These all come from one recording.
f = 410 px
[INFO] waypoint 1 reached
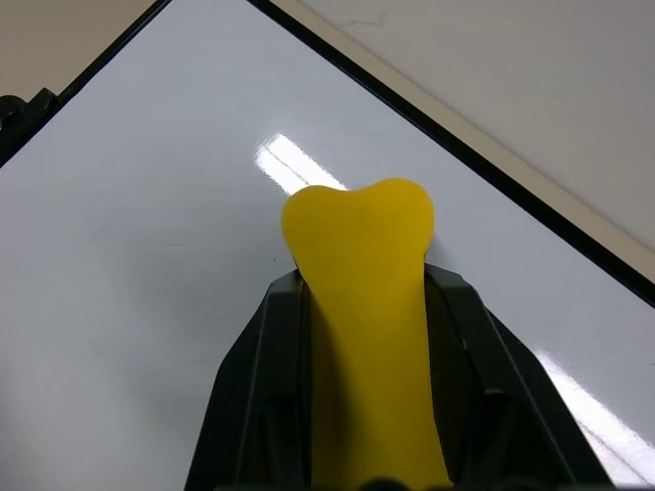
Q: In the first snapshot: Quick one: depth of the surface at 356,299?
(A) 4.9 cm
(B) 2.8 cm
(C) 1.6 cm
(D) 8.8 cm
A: (D) 8.8 cm
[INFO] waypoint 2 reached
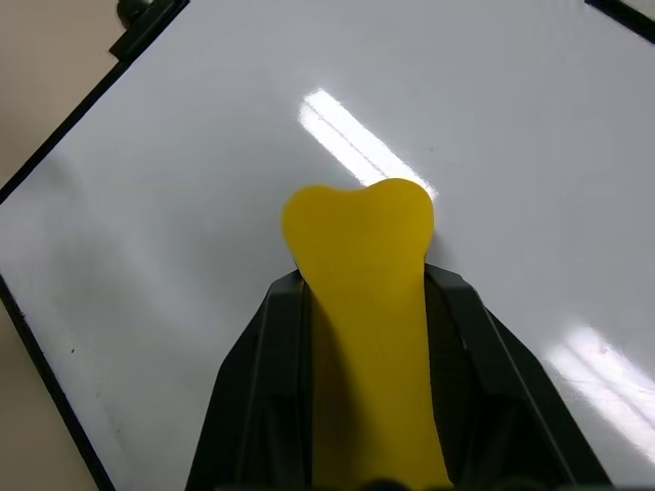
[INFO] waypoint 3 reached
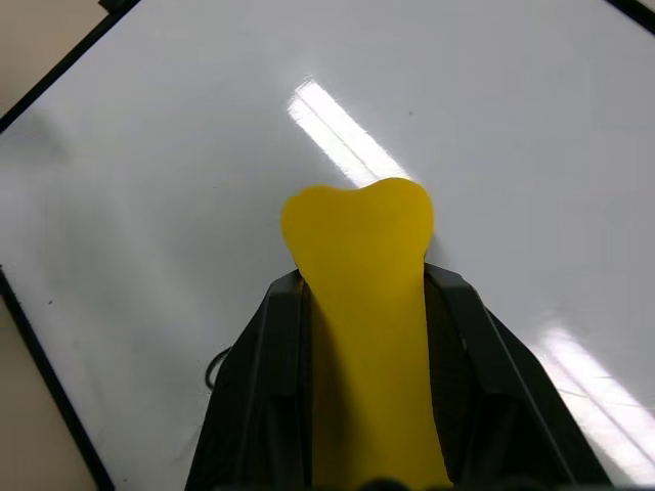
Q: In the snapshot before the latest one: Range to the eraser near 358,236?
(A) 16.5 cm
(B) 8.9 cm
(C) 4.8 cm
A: (B) 8.9 cm
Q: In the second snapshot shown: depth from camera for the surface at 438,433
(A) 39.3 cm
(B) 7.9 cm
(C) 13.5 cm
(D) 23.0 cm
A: (B) 7.9 cm
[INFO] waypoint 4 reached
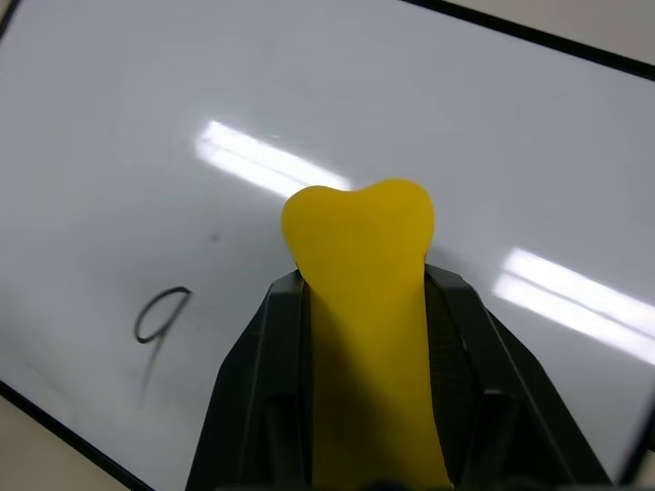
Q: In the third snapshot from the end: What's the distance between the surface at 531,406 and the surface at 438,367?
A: 2.0 cm
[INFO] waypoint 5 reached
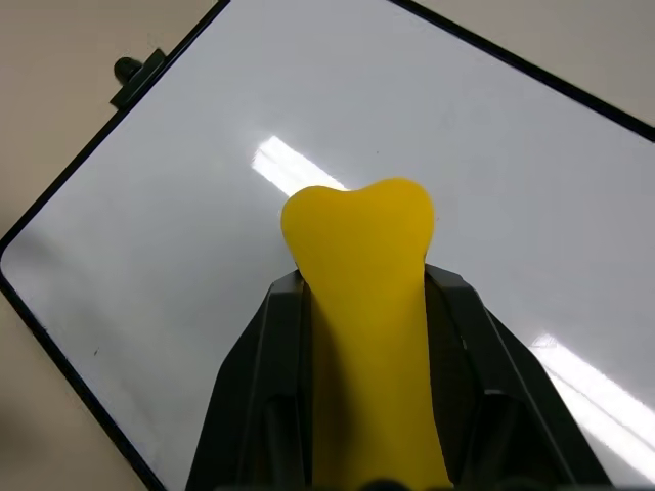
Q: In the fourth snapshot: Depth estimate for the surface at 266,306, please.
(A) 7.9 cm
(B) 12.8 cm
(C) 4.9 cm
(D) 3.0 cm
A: (A) 7.9 cm
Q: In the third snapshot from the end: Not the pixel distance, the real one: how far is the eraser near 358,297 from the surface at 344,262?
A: 0.8 cm
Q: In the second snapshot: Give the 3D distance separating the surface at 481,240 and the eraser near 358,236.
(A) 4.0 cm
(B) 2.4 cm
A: (A) 4.0 cm
